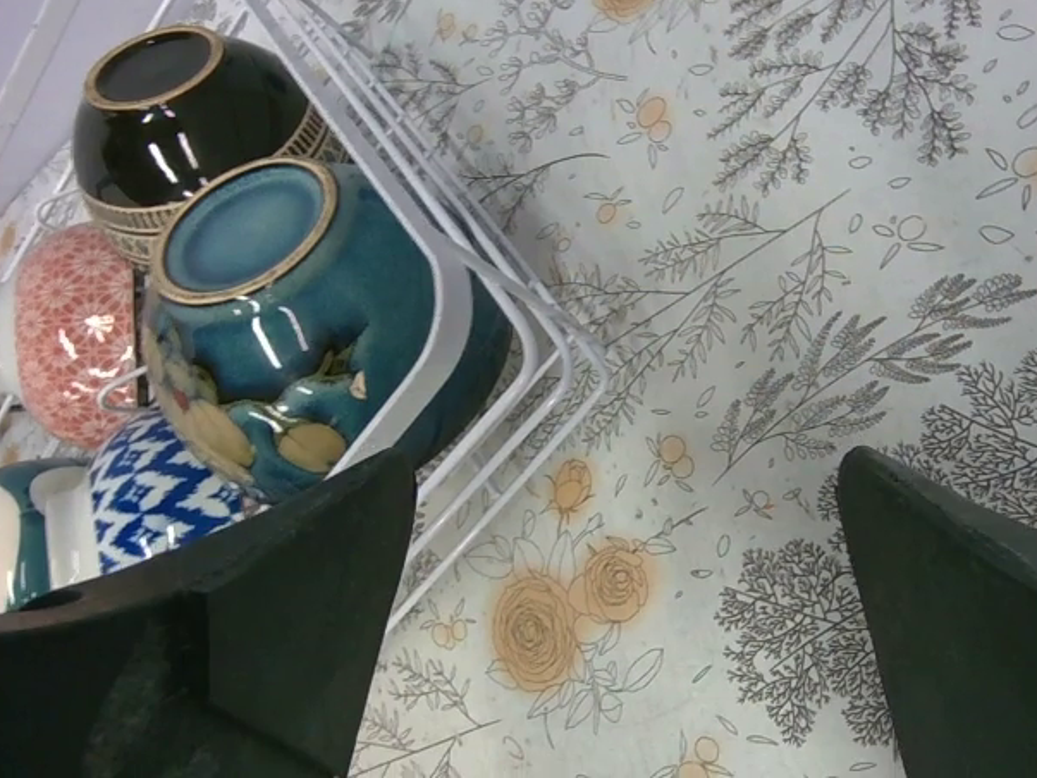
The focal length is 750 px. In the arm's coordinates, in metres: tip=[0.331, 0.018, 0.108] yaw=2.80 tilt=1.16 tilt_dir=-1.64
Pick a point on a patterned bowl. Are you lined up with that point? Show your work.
Patterned bowl: pixel (52, 317)
Spot straight below the gripper: (802, 488)
Error right in the picture ≈ -0.272 m
Error up in the picture ≈ 0.073 m
Picture right, in the arm's axes = (cos(yaw), sin(yaw)) = (cos(2.80), sin(2.80)) = (-0.942, 0.335)
Picture up, in the arm's axes = (-sin(yaw), cos(yaw)) = (-0.335, -0.942)
Move = error right × picture right + error up × picture up = -0.272 × (-0.942, 0.335) + 0.073 × (-0.335, -0.942) = (0.232, -0.160) m
New position = tip + move = (0.331, 0.018) + (0.232, -0.160) = (0.563, -0.142) m
Distance to move = √(0.232² + (-0.160)²) = 0.282 m
Lined up (within 0.02 m)? 0.282 ≥ 0.02, so no
